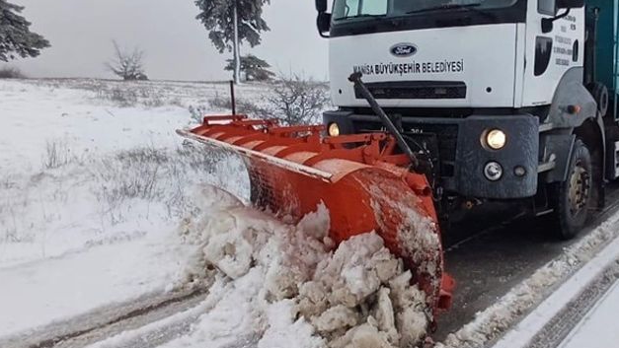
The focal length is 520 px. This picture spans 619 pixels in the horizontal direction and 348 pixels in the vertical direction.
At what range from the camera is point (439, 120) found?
13.2 ft

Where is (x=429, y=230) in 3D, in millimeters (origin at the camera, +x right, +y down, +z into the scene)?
(709, 321, 2953)

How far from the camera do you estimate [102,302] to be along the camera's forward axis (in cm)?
386

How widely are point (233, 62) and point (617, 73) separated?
39.5 meters

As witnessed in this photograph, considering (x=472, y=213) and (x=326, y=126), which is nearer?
(x=326, y=126)

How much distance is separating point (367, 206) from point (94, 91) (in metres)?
20.4

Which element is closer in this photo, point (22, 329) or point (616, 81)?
point (22, 329)

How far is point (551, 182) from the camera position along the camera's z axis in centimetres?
440

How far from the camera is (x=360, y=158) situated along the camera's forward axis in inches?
128

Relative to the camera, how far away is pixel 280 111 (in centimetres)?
1146

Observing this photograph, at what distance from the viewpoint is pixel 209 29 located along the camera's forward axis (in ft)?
146

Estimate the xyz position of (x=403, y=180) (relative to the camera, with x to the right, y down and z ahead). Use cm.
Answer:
(56, 4, 299)

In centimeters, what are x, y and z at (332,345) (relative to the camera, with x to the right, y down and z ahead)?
(15, 96, 302)

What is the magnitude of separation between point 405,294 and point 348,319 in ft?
1.16

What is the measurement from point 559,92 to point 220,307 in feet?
10.6

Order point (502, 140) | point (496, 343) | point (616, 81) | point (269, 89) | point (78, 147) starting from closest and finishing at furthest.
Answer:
point (496, 343), point (502, 140), point (616, 81), point (78, 147), point (269, 89)

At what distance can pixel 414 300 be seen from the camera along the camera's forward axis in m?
2.99

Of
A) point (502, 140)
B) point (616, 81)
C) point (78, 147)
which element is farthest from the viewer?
point (78, 147)

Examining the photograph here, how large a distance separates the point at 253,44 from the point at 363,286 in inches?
1710

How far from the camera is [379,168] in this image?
289 cm

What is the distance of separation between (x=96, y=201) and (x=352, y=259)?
4293 millimetres

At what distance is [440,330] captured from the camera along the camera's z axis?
323cm
